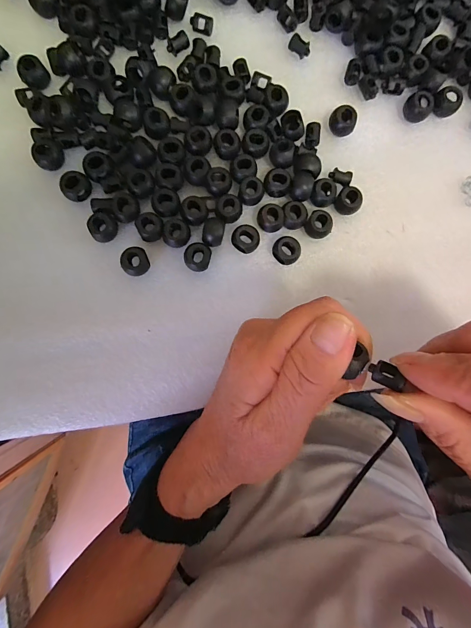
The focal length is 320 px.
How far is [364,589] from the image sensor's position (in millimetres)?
199

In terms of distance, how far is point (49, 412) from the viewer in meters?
0.198

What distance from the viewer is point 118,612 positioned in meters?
0.186

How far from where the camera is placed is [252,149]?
203 millimetres

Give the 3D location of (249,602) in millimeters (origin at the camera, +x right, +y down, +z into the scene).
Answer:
(9, 183, 200)

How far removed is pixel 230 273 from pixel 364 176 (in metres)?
0.114

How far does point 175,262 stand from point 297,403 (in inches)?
4.80

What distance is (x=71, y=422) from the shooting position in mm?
199

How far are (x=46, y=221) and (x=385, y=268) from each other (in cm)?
22.2

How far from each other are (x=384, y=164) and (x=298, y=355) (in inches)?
6.57

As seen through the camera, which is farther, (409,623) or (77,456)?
(77,456)

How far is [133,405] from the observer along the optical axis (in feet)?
0.668

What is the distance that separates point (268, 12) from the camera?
0.704 feet

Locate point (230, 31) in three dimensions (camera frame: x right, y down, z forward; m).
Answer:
(-0.004, -0.191, 0.213)

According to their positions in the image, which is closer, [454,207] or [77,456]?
[454,207]

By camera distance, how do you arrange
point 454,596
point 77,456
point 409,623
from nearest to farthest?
point 409,623 → point 454,596 → point 77,456

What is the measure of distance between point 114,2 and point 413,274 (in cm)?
26.0

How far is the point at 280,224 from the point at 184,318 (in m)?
0.086

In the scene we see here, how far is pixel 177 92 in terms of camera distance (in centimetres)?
19.9

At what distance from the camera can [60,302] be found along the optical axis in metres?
0.200

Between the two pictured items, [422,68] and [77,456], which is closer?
[422,68]

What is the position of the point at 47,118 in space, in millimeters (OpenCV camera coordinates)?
(-115, -120, 193)

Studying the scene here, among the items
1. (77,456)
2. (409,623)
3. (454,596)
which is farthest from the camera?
(77,456)
